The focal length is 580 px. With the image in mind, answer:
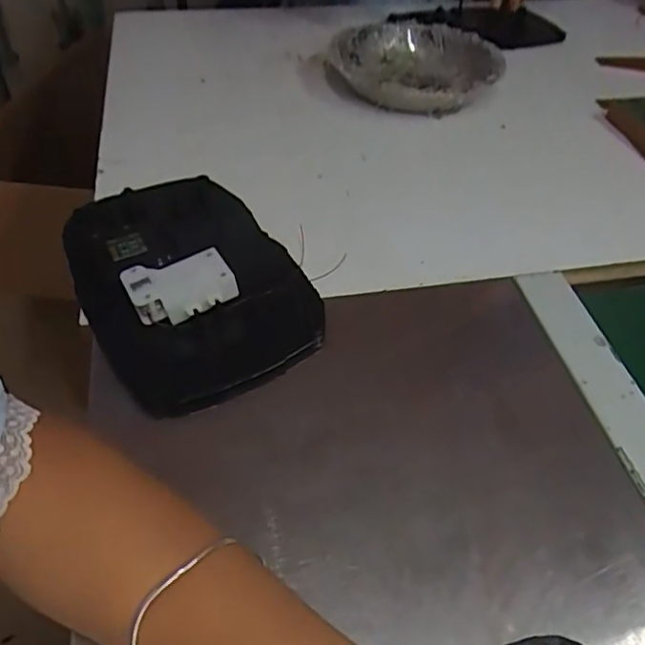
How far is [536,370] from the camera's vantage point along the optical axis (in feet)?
1.214

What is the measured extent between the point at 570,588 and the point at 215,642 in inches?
6.95

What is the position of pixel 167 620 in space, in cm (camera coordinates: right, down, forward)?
(-5.6, 10.8, 21.1)

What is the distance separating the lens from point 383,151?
0.567 metres

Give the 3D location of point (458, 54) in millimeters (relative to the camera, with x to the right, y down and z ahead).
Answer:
(163, -322, 699)

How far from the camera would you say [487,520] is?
0.307 m

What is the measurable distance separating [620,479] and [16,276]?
3.344 feet

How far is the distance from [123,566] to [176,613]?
3.5 cm

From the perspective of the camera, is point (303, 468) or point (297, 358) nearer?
point (303, 468)

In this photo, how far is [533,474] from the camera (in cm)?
32.7

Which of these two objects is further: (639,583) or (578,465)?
(578,465)

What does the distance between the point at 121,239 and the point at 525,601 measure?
33.5 cm

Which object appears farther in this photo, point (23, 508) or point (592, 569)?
point (592, 569)

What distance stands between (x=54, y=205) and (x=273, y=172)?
1.048 ft

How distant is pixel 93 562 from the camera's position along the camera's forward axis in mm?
229

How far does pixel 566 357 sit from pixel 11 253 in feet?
3.034

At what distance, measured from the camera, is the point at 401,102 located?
59.5cm

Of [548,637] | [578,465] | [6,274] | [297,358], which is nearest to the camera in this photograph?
[548,637]

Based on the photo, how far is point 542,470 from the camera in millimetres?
329

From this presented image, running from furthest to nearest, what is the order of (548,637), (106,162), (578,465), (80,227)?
(106,162), (80,227), (578,465), (548,637)

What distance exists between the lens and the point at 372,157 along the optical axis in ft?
1.844

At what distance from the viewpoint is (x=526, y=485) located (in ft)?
1.059

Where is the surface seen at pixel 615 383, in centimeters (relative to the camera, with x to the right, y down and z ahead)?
(18.5, 3.8, 36.7)
